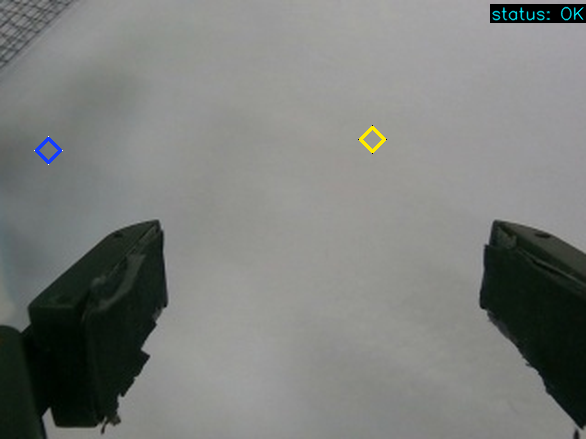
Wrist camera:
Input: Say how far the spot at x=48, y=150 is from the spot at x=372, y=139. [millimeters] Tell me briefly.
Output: Estimated: 224 millimetres.
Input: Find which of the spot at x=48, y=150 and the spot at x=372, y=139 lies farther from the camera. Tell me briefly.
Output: That would be the spot at x=48, y=150.
